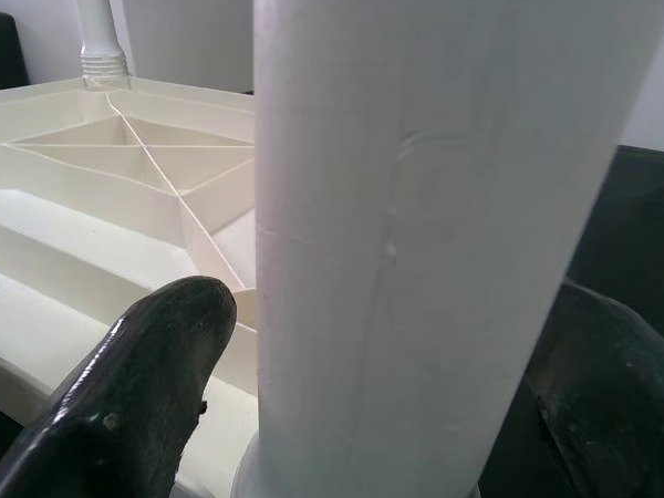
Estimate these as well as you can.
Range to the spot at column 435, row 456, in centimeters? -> 6.5
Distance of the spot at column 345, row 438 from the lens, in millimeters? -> 63
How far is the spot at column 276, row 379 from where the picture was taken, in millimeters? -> 66
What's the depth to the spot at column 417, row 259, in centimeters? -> 5.2
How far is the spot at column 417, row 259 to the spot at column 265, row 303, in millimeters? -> 23
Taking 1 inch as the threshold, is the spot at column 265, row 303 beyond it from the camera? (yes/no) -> yes
